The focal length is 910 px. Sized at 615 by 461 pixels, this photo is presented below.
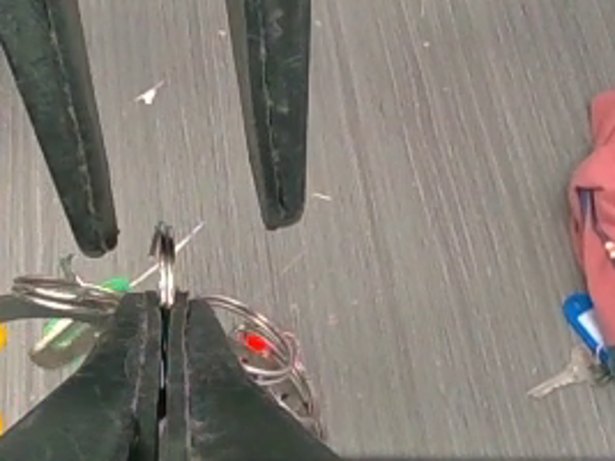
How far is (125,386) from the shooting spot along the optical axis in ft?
0.329

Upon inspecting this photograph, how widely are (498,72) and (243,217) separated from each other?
0.200 metres

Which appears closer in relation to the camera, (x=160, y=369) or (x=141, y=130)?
(x=160, y=369)

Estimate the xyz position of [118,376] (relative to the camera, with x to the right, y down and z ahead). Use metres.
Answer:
(-0.022, 0.017, 0.103)

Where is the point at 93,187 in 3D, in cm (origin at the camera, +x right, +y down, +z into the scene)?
(-3.2, -0.6, 13.4)

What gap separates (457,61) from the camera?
0.610 m

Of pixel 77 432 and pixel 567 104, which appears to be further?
pixel 567 104

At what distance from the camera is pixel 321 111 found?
57.9cm

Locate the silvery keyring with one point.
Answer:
(164, 252)

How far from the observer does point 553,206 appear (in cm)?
57.0

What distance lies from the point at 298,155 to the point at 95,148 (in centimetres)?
3.1

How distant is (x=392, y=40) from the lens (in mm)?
611

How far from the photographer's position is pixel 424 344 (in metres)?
0.522

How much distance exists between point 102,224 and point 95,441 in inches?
2.36

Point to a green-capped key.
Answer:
(116, 284)

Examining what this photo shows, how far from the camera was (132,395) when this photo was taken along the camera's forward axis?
9.7 cm

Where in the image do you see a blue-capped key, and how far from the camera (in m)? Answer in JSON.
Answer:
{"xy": [576, 319], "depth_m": 0.535}

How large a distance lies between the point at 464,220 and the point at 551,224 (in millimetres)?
52

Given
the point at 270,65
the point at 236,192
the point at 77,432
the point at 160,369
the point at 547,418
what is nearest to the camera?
the point at 77,432

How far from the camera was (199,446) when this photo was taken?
0.277 feet
